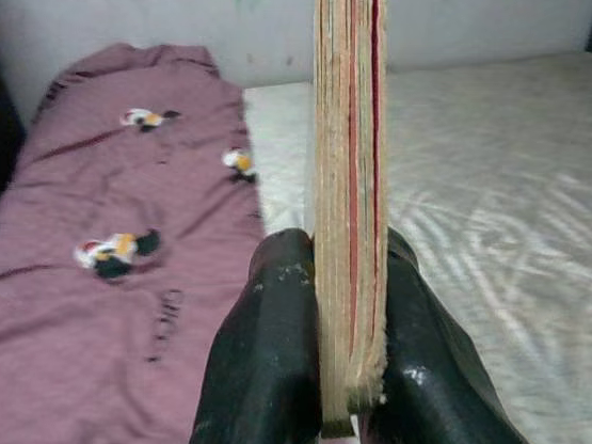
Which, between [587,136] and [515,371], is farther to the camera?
[587,136]

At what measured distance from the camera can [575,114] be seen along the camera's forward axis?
1.030 m

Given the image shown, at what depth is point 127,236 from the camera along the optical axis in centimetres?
66.5

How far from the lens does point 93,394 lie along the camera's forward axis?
0.455 metres

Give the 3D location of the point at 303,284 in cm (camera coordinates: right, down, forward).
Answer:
(0.1, 1.0, 7.0)

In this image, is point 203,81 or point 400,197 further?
point 203,81

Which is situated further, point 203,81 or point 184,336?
point 203,81

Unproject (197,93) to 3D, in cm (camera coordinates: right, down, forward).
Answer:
(-24.1, -31.6, 107.2)

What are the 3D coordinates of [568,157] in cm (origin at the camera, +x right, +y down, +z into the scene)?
(54.4, -12.9, 86.1)

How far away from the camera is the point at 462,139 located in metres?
0.938

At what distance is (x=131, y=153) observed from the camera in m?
0.889

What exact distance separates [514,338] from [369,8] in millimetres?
538

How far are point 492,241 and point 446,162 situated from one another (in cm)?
24.7

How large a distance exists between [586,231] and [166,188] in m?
0.694

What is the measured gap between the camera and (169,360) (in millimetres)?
485

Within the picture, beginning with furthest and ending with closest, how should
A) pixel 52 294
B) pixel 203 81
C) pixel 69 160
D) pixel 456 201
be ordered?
1. pixel 203 81
2. pixel 69 160
3. pixel 456 201
4. pixel 52 294

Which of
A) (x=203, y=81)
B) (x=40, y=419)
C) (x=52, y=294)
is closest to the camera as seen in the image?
(x=40, y=419)

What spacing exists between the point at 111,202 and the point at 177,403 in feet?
1.421

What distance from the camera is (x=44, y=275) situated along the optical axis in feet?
2.013

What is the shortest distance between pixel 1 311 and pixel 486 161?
845mm

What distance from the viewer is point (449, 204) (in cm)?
74.5

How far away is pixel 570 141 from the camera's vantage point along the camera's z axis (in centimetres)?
91.6

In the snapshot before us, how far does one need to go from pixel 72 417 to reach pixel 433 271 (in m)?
0.470
